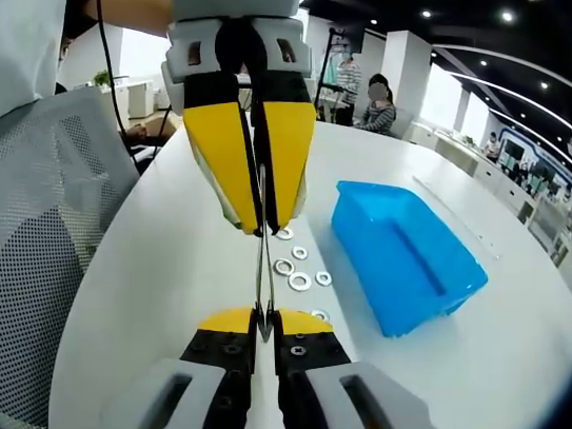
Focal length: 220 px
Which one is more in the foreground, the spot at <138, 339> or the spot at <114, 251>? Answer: the spot at <138, 339>
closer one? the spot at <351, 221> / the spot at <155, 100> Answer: the spot at <351, 221>
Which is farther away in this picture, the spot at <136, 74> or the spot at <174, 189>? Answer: the spot at <136, 74>
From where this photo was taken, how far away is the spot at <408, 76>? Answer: 122.1 in
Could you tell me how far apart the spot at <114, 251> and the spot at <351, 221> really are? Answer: 9.0 in
